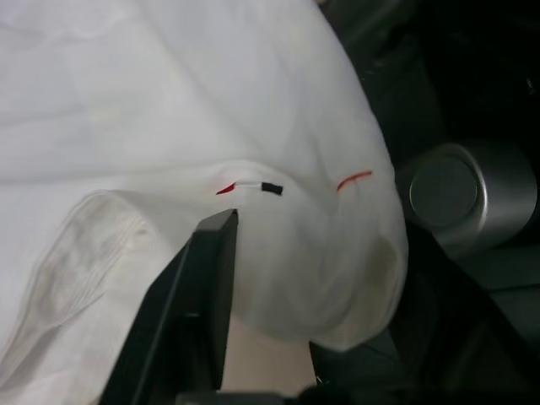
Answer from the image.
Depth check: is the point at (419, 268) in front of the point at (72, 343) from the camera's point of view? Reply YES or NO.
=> YES
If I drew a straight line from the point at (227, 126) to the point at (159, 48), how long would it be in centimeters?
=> approx. 6.5 centimetres
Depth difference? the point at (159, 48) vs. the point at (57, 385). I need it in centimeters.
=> approx. 3.8 centimetres
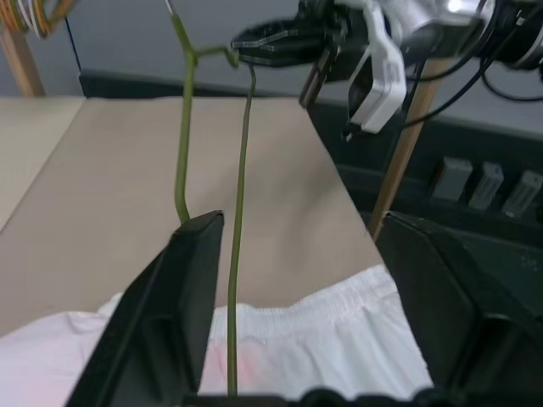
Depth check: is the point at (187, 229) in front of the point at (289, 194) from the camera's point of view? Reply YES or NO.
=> YES
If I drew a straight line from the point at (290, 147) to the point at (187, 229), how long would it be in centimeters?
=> approx. 43.9 centimetres
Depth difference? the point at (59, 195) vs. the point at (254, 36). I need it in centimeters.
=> approx. 13.6 centimetres
